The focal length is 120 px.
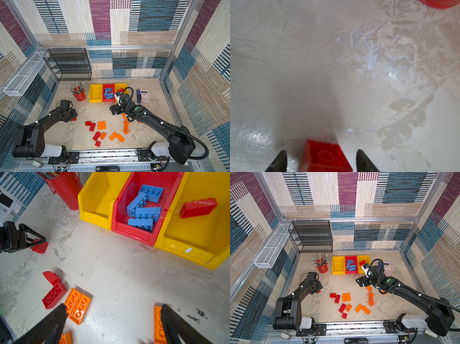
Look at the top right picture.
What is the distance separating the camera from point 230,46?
7.7 cm

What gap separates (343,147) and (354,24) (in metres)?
0.11

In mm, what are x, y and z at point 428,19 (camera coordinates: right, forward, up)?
(81, 140, 62)

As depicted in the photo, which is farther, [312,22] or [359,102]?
[359,102]

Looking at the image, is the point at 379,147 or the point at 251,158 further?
the point at 379,147

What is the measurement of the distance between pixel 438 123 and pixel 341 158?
0.12 meters

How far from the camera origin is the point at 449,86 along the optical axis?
15.7 centimetres

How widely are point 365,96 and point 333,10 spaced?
3.07 inches

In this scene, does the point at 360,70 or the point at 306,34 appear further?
the point at 360,70

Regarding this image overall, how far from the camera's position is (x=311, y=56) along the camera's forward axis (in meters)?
0.10

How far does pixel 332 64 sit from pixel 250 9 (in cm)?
7.6

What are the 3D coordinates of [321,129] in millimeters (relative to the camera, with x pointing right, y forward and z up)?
(-22, 108, -37)

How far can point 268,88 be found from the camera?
0.09 metres

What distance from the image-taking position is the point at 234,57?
7.8 cm

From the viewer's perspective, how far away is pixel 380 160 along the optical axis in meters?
0.13

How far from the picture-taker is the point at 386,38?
0.12 metres

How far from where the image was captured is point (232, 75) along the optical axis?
0.08 metres

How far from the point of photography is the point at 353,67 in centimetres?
11.4

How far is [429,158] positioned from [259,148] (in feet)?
0.58

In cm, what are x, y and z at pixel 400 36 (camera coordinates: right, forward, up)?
(5.2, 13.0, 4.5)
